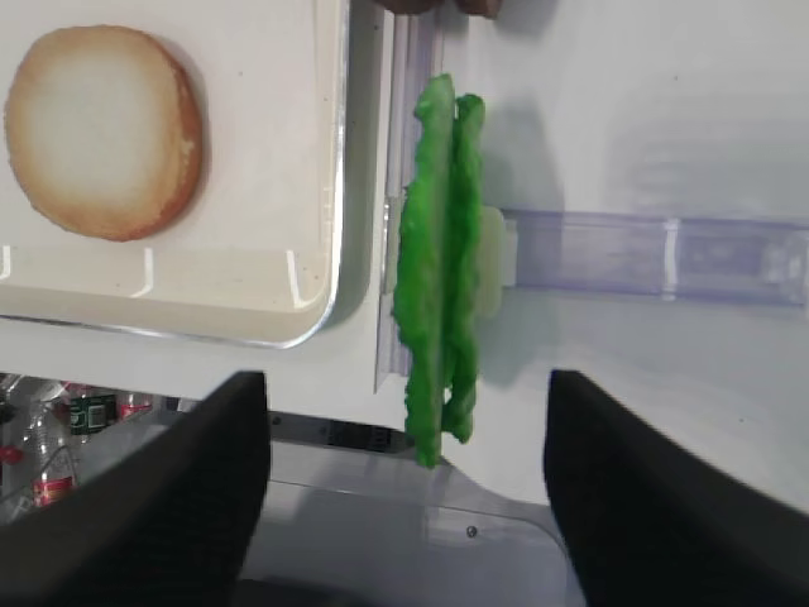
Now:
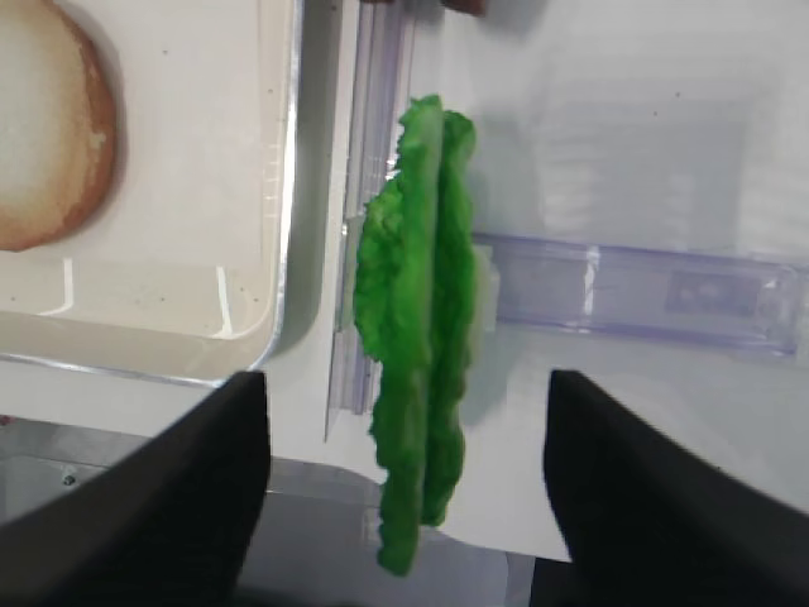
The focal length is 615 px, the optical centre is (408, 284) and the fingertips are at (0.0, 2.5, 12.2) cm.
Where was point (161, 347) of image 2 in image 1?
[238, 318]
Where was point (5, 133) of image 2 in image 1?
[115, 144]
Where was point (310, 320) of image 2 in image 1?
[363, 292]
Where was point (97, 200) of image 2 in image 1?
[187, 197]
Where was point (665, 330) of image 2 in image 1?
[679, 290]
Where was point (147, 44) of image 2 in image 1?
[226, 67]
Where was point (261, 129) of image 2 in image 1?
[317, 132]
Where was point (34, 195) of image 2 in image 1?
[138, 193]
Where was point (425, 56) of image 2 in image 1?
[453, 61]
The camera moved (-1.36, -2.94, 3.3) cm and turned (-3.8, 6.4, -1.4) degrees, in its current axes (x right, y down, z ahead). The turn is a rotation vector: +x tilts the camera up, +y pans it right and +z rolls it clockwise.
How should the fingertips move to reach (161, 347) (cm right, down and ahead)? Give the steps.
In image 1: (238, 318)
Lens distortion: small
With the camera's turn undone = (238, 318) rotated by (3.8, -6.4, 1.4) degrees = (161, 272)
Disparity in y = 272 - 347 = -75 px
Pixels from centre = 272 - 284 = -12 px
Depth = (focal length * move down - pixels from centre * move ahead) / disparity = (615 * (-2.94) - (-12) * 3.3) / (-75) = (-1808.1 - (-39.6)) / (-75) = -1768.5 / (-75) = 23.6 cm
Right of the camera = (x - centre x) * depth / focal length = (161 - 408) * 23.6 / 615 = -9.5 cm
Down from the camera = (y - centre y) * depth / focal length = (347 - 284) * 23.6 / 615 = 2.4 cm
Offset = (right, down, depth) - fingertips = (-9.5, 2.4, 23.6) - (0.0, 2.5, 12.2) = (-9.5, -0.1, 11.4) cm
Between the fingers? no
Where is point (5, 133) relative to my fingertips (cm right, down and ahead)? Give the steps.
In image 1: (115, 144)
Lens distortion: small
With the camera's turn undone = (115, 144) rotated by (3.8, -6.4, 1.4) degrees = (23, 81)
Disparity in y = 81 - 133 = -52 px
Pixels from centre = 81 - 284 = -203 px
Depth = (focal length * move down - pixels from centre * move ahead) / disparity = (615 * (-2.94) - (-203) * 3.3) / (-52) = (-1808.1 - (-669.9)) / (-52) = -1138.2 / (-52) = 21.9 cm
Right of the camera ~ -14.2 cm
Down from the camera ~ -5.3 cm
Offset = (right, down, depth) - fingertips = (-14.2, -5.3, 21.9) - (0.0, 2.5, 12.2) = (-14.2, -7.8, 9.7) cm
Between the fingers? no
